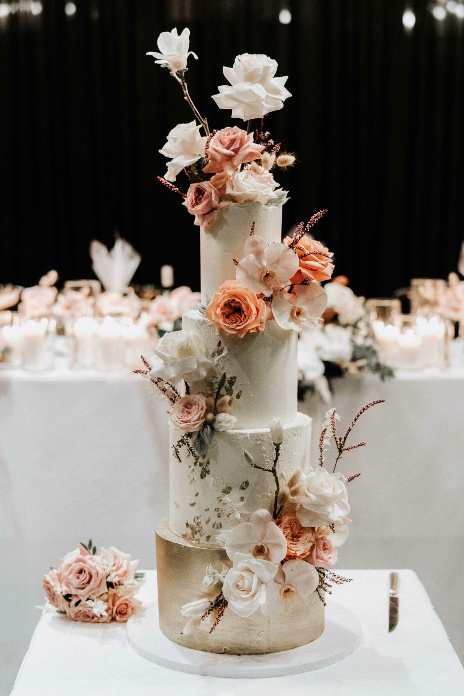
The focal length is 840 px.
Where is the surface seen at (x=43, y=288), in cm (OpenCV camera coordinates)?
(-71, -22, 317)

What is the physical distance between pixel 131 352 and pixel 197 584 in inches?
59.0

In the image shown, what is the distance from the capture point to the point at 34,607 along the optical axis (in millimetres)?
2747

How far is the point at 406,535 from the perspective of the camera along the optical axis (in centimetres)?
292

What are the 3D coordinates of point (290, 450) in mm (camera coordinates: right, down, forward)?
(110, 194, 1580)

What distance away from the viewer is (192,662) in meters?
1.52

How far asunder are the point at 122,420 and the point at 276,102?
162cm

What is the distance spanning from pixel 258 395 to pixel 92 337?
154 centimetres

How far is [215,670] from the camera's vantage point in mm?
1493

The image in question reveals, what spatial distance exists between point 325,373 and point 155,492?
0.71 m

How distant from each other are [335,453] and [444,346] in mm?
577

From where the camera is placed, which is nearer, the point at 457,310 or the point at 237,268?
the point at 237,268

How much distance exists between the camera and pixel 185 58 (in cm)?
150

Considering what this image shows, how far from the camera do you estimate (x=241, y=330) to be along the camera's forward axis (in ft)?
4.84

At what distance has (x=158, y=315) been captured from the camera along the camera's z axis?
3026mm

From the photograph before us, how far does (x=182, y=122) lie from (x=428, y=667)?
16.4 feet

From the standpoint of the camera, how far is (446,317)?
3.31 metres

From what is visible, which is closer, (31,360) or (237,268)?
(237,268)

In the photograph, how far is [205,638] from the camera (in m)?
1.57

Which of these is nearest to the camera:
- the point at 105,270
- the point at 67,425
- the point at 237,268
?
the point at 237,268

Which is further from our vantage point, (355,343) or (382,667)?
(355,343)

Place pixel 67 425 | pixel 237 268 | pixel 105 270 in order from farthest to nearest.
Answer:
pixel 105 270 > pixel 67 425 > pixel 237 268

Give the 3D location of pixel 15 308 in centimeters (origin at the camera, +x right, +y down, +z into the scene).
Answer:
(-160, -29, 619)
